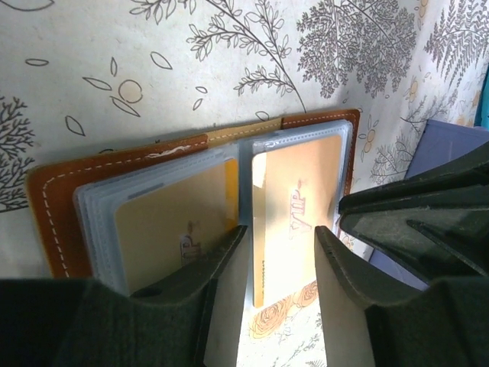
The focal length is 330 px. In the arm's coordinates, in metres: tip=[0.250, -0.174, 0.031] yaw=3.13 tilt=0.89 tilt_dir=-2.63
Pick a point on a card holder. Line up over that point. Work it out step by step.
Card holder: pixel (53, 206)
Spot straight below the gripper: (272, 222)
Error right in the picture ≈ -0.076 m
Error up in the picture ≈ 0.037 m
Picture right, in the arm's axes = (cos(yaw), sin(yaw)) = (cos(3.13), sin(3.13)) = (-1.000, 0.012)
Picture up, in the arm's axes = (-sin(yaw), cos(yaw)) = (-0.012, -1.000)
Move = error right × picture right + error up × picture up = -0.076 × (-1.000, 0.012) + 0.037 × (-0.012, -1.000) = (0.076, -0.038) m
Goal = tip + move = (0.250, -0.174) + (0.076, -0.038) = (0.326, -0.212) m
Distance to move = √(0.076² + (-0.038)²) = 0.085 m
Lined up already (within 0.02 m)? 0.085 ≥ 0.02, so no
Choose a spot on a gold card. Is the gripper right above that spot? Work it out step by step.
Gold card: pixel (290, 202)
Spot straight below the gripper: (272, 222)
Error right in the picture ≈ 0.012 m
Error up in the picture ≈ 0.006 m
Picture right, in the arm's axes = (cos(yaw), sin(yaw)) = (cos(3.13), sin(3.13)) = (-1.000, 0.012)
Picture up, in the arm's axes = (-sin(yaw), cos(yaw)) = (-0.012, -1.000)
Move = error right × picture right + error up × picture up = 0.012 × (-1.000, 0.012) + 0.006 × (-0.012, -1.000) = (-0.012, -0.006) m
Goal = tip + move = (0.250, -0.174) + (-0.012, -0.006) = (0.238, -0.180) m
Distance to move = √((-0.012)² + (-0.006)²) = 0.013 m
Lined up (within 0.02 m)? 0.013 < 0.02, so yes
